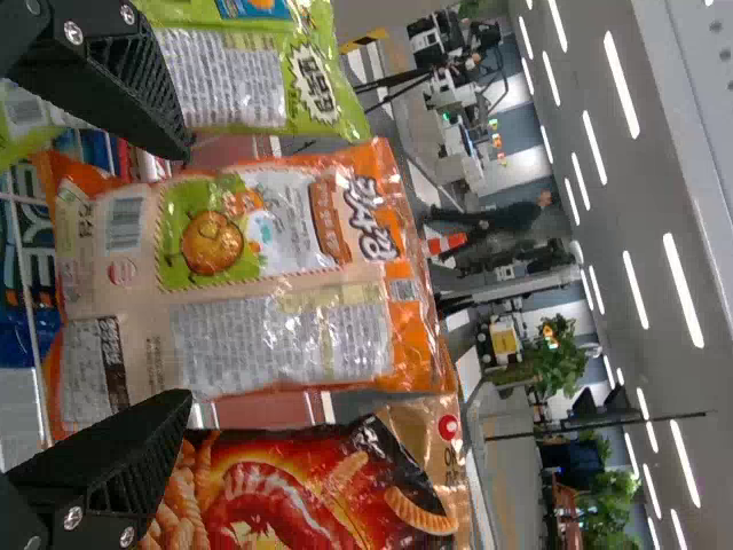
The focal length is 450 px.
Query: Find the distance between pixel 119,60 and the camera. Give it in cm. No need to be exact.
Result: approximately 12 centimeters
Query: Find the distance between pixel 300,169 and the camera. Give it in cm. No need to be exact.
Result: approximately 27 centimeters
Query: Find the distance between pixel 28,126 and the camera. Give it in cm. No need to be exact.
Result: approximately 23 centimeters
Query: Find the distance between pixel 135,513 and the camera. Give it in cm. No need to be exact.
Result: approximately 10 centimeters
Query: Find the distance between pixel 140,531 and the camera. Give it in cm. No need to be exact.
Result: approximately 11 centimeters
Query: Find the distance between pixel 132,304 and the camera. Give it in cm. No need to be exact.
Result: approximately 23 centimeters
